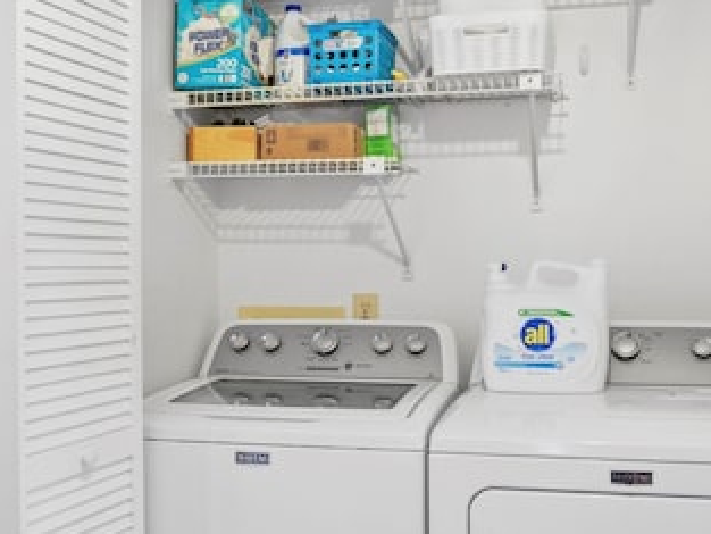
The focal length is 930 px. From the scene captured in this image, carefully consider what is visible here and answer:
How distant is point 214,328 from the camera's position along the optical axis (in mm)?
2917

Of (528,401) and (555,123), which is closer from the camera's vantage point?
(528,401)

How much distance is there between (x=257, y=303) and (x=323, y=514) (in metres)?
1.06

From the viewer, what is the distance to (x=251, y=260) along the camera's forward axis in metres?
2.94

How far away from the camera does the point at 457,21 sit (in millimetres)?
2467

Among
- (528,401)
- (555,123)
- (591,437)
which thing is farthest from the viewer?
(555,123)

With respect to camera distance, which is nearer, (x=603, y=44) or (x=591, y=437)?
(x=591, y=437)

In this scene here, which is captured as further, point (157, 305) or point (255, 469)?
point (157, 305)

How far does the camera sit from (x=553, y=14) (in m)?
2.71

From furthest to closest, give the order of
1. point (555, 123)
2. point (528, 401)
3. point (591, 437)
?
point (555, 123), point (528, 401), point (591, 437)

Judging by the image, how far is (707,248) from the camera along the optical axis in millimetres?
2634

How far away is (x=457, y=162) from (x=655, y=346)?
783mm

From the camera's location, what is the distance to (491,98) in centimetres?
269

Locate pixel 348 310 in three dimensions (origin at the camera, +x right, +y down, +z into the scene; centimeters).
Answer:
(-2, 13, 286)

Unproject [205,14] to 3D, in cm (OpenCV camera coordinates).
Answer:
(-42, -70, 260)

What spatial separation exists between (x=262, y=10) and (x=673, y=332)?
4.87ft

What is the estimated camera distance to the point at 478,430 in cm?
197

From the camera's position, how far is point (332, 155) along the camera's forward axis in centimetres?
256

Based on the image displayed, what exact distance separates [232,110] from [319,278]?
58 cm

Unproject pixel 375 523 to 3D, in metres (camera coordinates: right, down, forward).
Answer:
(0.04, 0.54, 1.96)

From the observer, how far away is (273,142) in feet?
8.52

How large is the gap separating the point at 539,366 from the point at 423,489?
599mm

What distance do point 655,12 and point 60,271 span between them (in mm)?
1815
